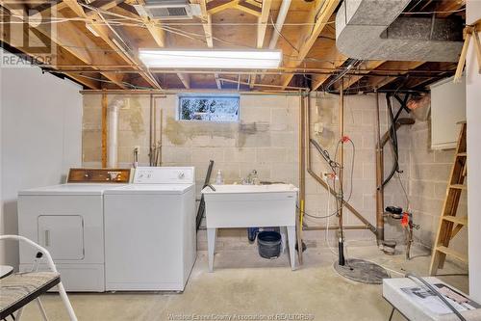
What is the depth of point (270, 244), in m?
2.87
